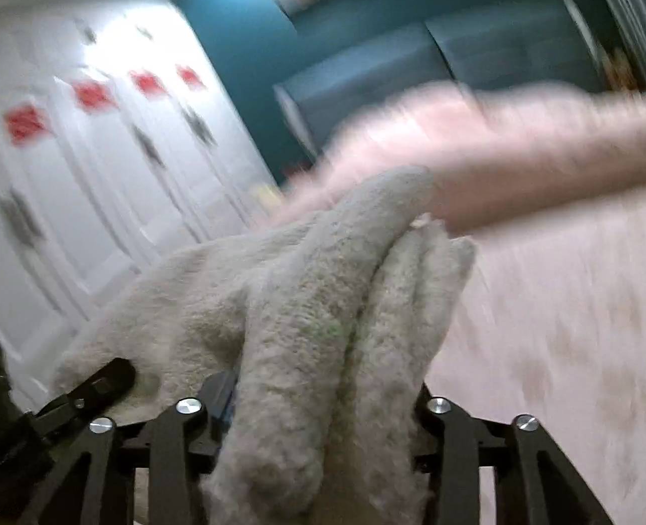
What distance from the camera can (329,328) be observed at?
85mm

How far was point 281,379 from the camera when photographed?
0.076 meters

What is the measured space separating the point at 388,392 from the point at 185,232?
1470 mm

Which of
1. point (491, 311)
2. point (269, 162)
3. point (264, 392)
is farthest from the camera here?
point (269, 162)

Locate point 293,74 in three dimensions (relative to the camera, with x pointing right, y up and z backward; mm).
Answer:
(-168, 1116, -1586)

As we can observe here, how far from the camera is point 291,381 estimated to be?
0.076 m

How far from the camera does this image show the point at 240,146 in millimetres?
1830

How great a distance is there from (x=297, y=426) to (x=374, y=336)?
33 millimetres

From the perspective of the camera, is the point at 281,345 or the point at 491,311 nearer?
the point at 281,345

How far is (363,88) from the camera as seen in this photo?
140.5 cm

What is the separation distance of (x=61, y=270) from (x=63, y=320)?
0.182 m

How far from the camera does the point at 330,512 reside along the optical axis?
0.064 m

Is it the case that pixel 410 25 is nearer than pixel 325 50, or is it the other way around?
pixel 410 25

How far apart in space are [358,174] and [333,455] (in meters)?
0.756

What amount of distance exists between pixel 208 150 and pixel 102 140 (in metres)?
0.656

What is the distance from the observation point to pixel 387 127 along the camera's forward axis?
1.306m

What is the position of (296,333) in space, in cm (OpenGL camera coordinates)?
(-0.7, -1.9, -8.3)

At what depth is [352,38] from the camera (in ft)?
4.428

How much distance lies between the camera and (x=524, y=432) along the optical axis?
59 mm

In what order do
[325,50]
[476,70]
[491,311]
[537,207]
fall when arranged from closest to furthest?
[491,311] < [537,207] < [476,70] < [325,50]

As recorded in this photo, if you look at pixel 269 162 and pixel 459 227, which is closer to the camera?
pixel 459 227

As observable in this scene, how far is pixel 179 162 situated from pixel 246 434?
1.613 meters

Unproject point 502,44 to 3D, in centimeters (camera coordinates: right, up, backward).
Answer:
(87.0, 104.9, -101.6)
